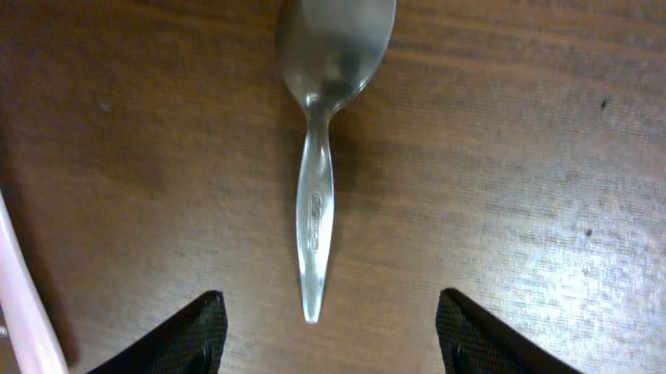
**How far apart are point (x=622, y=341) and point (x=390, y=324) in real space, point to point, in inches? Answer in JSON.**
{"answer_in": 3.5}

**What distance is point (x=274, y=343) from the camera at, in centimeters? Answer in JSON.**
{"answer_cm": 14.5}

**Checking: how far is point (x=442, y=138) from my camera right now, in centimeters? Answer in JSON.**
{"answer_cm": 10.0}

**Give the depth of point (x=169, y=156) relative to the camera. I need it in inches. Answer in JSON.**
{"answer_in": 4.3}

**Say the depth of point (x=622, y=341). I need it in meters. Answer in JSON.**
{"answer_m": 0.130}

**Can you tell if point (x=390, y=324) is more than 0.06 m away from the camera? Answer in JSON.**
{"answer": true}

